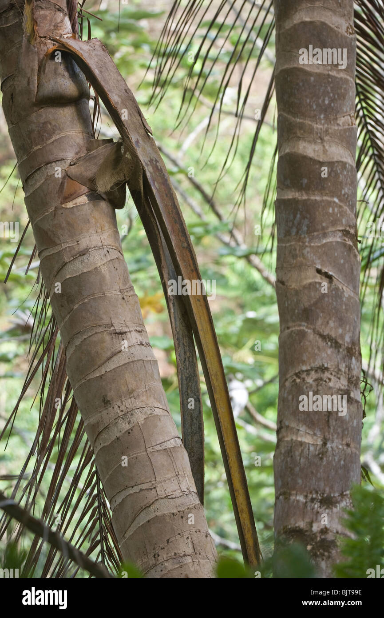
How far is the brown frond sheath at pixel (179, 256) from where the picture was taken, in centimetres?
238.4 centimetres
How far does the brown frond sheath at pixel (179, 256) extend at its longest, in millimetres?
1500 millimetres
